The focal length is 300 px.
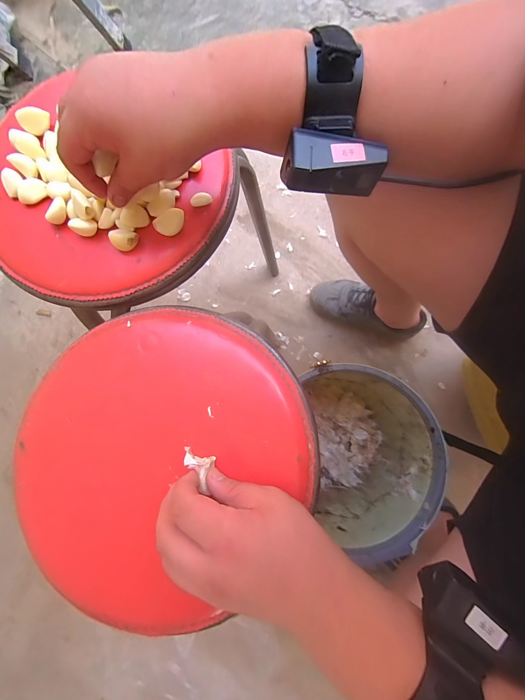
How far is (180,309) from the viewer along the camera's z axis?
0.30m

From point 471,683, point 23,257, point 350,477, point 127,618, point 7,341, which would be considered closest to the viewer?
point 471,683

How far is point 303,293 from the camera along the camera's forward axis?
2.443ft

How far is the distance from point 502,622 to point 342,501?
375mm

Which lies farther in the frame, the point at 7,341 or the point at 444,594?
the point at 7,341

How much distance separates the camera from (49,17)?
3.335ft

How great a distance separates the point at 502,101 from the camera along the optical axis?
196 millimetres

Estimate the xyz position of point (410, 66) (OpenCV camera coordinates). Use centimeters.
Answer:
(9.4, -18.1, 19.1)

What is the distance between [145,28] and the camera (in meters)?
0.97

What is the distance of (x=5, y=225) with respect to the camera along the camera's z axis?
1.041 feet

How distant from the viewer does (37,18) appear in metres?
1.00

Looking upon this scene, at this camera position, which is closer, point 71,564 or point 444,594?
point 444,594

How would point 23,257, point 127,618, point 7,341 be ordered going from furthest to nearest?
1. point 7,341
2. point 23,257
3. point 127,618

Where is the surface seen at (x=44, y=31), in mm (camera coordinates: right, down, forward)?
(-745, -1088, 1018)

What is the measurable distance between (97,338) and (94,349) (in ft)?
0.04

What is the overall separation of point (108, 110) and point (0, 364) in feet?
2.63

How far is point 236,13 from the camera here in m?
0.93

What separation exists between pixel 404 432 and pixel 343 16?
1.19 meters

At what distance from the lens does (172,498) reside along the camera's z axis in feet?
0.70

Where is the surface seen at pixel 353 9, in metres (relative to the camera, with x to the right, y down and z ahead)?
(0.270, -1.003, 0.881)

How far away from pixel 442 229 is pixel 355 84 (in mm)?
150

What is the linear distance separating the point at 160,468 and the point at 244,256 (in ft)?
1.96

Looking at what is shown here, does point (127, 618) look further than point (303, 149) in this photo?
Yes
